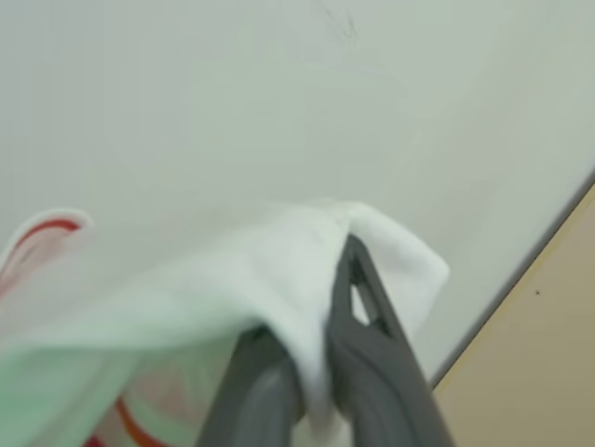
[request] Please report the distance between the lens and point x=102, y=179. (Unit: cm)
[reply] 45.5 cm
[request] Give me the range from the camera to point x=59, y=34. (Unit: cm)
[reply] 36.6 cm
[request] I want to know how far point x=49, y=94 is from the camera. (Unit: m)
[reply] 0.387 m
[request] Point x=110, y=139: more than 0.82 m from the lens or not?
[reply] no
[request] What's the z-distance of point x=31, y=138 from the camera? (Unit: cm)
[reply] 39.8 cm
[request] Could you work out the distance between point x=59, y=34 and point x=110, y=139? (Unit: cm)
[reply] 9.6 cm
